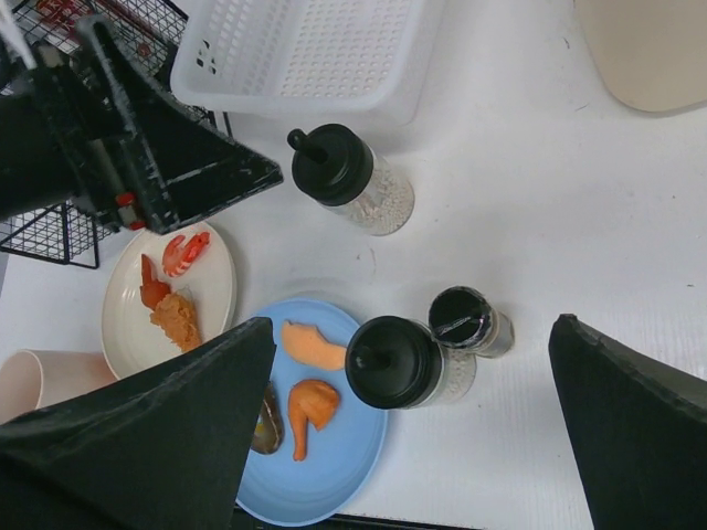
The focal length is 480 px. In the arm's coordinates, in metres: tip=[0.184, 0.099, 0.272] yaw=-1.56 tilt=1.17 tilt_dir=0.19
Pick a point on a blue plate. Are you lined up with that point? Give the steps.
Blue plate: pixel (292, 491)
Spot straight below the gripper: (540, 367)
Gap right in the picture ~ -0.229 m
Gap up in the picture ~ -0.108 m
Picture right, in the arm's axes = (cos(yaw), sin(yaw)) = (cos(-1.56), sin(-1.56)) = (0.011, -1.000)
Picture up, in the arm's axes = (-sin(yaw), cos(yaw)) = (1.000, 0.011)
Move = gap right * picture right + gap up * picture up = -0.229 * (0.011, -1.000) + (-0.108) * (1.000, 0.011) = (-0.111, 0.228) m
New position = tip + move = (0.184, 0.099) + (-0.111, 0.228) = (0.073, 0.327) m
Distance to move = sqrt((-0.111)**2 + 0.228**2) = 0.254 m
Lined up (within 0.02 m)? 0.254 >= 0.02, so no
